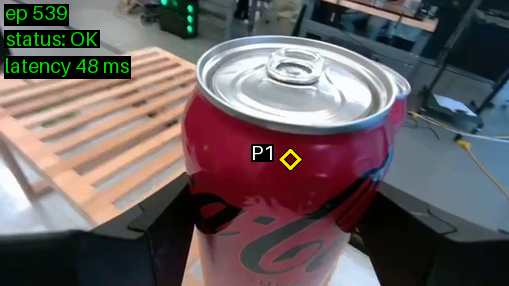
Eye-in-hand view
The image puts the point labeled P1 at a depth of 2.6 in.
